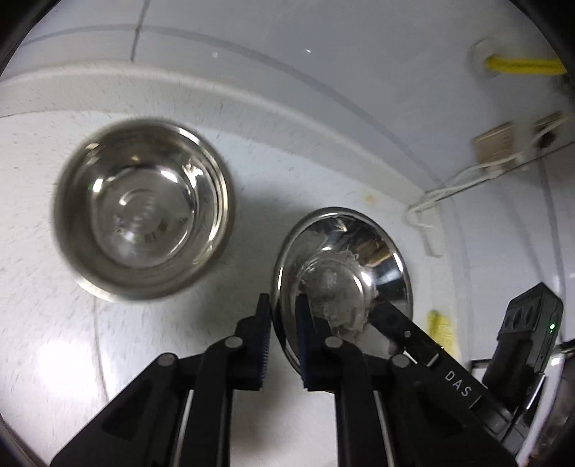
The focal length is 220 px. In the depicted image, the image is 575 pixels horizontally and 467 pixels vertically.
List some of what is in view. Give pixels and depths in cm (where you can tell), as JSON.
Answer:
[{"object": "white baseboard", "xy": [252, 97], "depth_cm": 15.8}, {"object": "yellow cord", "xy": [521, 66]}, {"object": "steel bowl", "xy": [144, 210]}]

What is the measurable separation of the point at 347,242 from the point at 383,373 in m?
0.132

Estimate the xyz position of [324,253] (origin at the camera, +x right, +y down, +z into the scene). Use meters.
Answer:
(0.033, 0.010, 0.182)

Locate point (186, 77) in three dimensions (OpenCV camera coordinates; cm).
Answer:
(-7.7, -12.9, 12.4)

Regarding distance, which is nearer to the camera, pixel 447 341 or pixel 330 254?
pixel 330 254

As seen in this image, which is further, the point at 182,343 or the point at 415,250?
the point at 415,250

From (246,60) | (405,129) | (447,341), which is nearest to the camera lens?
(246,60)

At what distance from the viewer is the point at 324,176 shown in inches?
10.64

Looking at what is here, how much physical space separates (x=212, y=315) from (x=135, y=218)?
0.310 feet

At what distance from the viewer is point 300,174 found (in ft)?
0.832

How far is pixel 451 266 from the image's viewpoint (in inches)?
14.23

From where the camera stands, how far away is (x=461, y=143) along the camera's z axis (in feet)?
0.685

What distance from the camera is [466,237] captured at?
33.6 centimetres

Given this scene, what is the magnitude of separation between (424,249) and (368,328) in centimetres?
33.3

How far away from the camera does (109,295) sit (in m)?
0.105

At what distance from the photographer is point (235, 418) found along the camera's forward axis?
0.465 feet

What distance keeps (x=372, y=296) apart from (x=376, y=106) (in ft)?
0.598

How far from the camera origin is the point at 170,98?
13.3 centimetres
